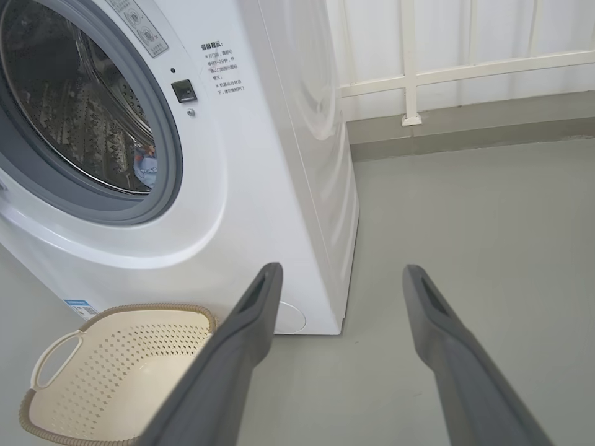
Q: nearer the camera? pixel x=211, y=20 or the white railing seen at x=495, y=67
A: pixel x=211, y=20
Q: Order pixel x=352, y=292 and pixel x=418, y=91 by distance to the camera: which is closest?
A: pixel x=352, y=292
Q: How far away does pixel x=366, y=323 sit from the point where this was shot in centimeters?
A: 54.1
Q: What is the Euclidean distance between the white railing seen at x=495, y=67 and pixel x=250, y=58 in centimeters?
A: 96.3
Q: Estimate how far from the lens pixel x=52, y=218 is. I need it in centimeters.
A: 52.8
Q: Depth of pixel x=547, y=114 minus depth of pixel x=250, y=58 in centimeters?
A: 57.6
